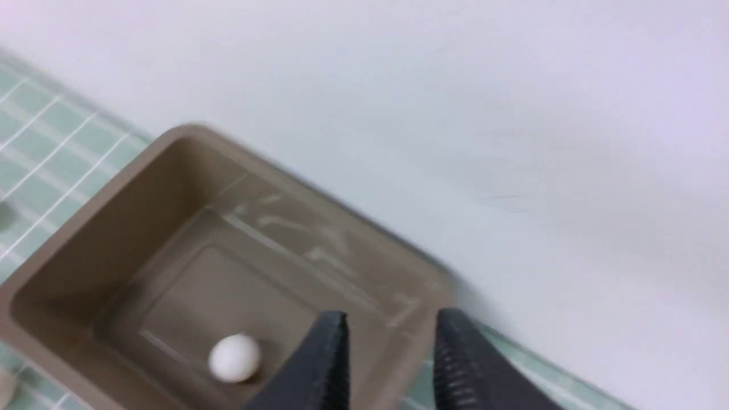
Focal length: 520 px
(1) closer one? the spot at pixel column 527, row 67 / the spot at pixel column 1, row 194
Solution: the spot at pixel column 527, row 67
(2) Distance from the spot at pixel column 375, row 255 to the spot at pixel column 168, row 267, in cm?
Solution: approx. 22.0 cm
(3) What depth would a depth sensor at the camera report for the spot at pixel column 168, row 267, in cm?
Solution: approx. 52.1 cm
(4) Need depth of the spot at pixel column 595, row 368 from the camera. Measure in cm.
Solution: approx. 47.2 cm
